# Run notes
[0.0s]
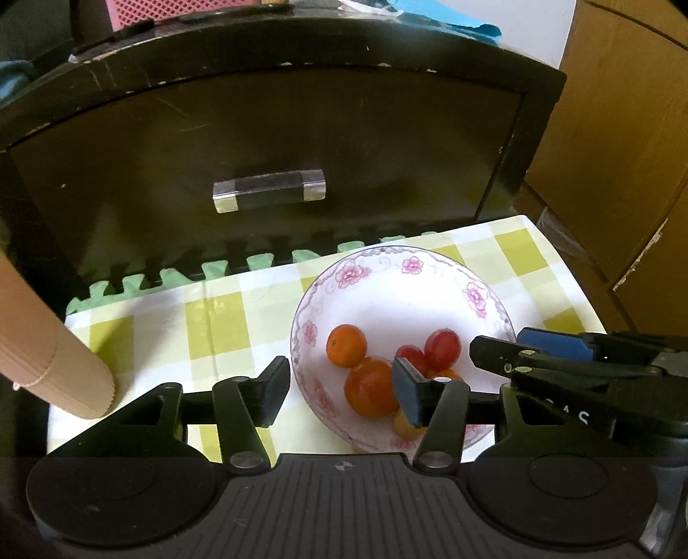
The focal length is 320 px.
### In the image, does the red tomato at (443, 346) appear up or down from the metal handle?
down

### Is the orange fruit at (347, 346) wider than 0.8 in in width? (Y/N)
Y

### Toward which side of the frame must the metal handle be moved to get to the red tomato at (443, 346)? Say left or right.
right

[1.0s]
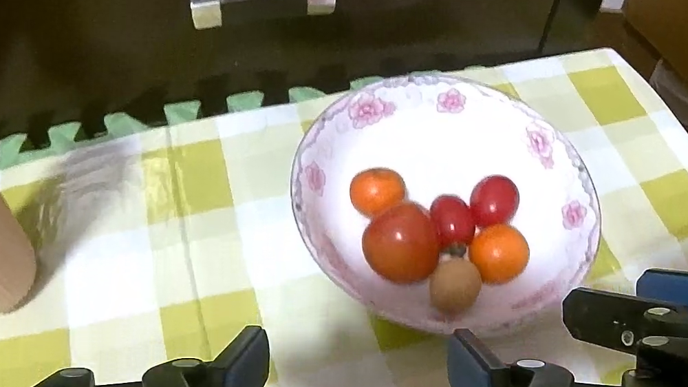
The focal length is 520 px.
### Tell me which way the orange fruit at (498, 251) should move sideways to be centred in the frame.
left

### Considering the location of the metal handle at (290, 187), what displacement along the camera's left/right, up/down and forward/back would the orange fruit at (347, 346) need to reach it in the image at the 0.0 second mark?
left by 1.8 in / up by 4.8 in / forward by 0.2 in

